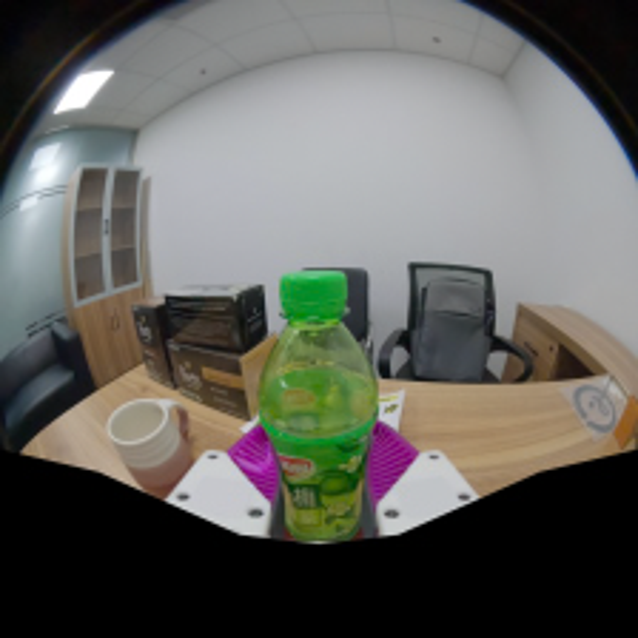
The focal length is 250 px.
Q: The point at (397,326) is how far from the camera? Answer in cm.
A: 139.5 centimetres
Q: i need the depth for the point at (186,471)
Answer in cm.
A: 18.3 centimetres
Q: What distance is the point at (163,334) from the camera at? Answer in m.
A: 0.330 metres
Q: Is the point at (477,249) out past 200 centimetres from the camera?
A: no
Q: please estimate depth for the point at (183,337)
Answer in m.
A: 0.301 metres
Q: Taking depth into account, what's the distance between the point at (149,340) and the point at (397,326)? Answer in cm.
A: 128.1 centimetres
